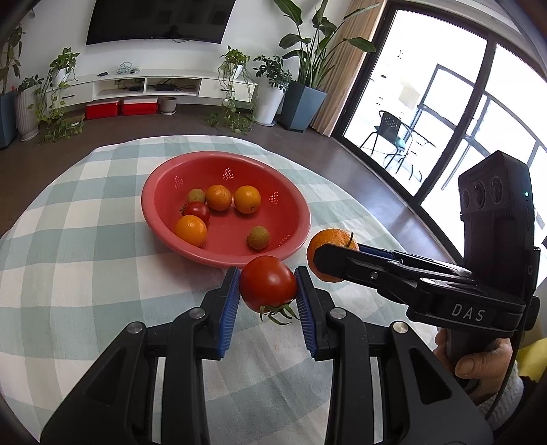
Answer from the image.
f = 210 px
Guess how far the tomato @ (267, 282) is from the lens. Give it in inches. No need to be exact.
4 in

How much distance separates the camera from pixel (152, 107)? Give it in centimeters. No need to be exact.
151 cm

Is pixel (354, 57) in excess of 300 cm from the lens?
No

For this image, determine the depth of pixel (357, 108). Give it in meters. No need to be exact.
2.25 m

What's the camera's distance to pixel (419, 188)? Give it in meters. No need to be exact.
1.71 m

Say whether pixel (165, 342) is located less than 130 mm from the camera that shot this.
Yes

